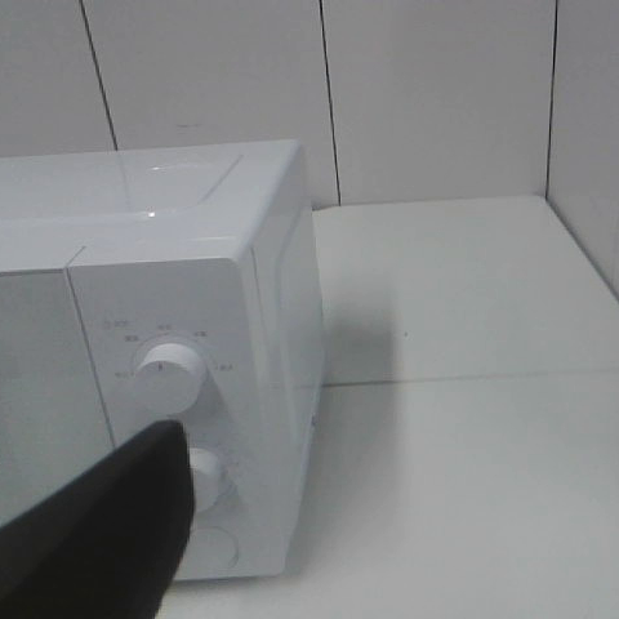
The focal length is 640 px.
- sideways offset of the knobs at (169, 374) from fingertips: Left 4 inches.
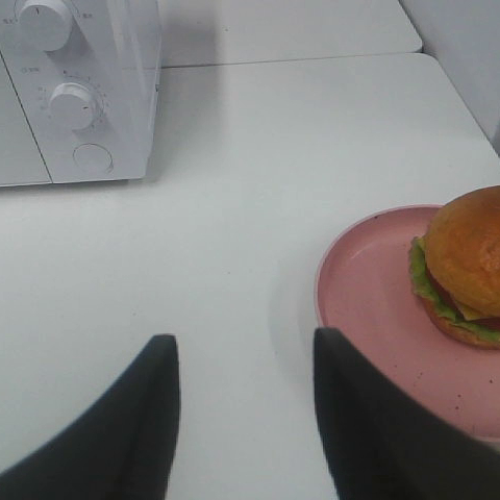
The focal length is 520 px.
- sideways offset of the burger at (496, 266) from fingertips: Right 7 inches.
